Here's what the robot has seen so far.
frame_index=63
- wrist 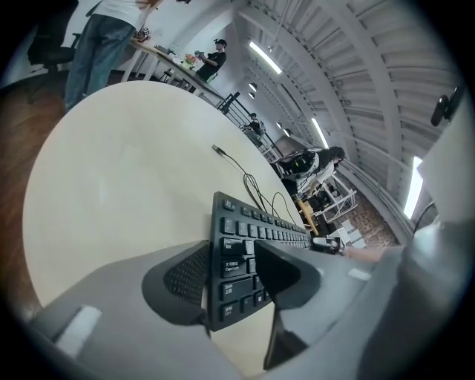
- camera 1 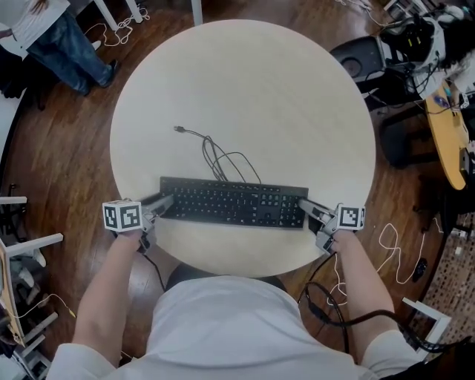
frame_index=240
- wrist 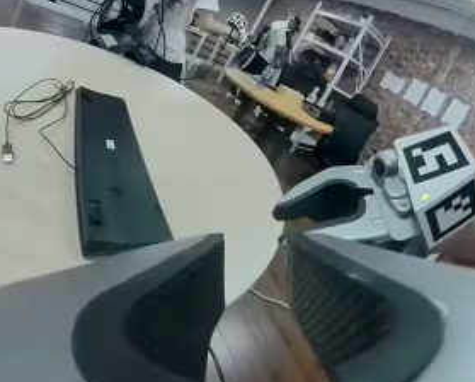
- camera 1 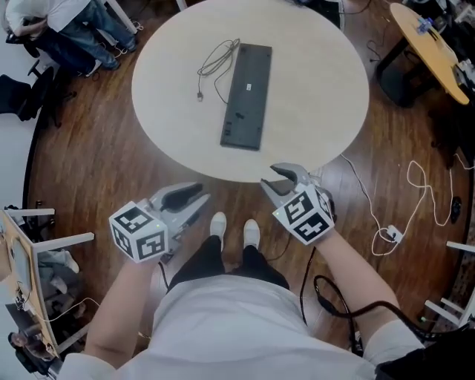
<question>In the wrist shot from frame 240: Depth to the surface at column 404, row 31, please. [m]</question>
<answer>2.16 m from the camera.</answer>
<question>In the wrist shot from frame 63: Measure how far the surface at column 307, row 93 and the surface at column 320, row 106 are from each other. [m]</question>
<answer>approx 0.59 m</answer>
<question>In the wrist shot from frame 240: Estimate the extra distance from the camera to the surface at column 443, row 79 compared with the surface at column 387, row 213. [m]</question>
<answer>Depth difference is 1.69 m.</answer>
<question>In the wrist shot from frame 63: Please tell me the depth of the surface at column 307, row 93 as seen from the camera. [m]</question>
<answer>About 2.48 m from the camera.</answer>
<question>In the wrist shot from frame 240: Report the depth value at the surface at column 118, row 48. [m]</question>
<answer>Close to 0.87 m.</answer>
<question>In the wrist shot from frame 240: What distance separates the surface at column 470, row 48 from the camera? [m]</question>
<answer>Close to 1.66 m.</answer>
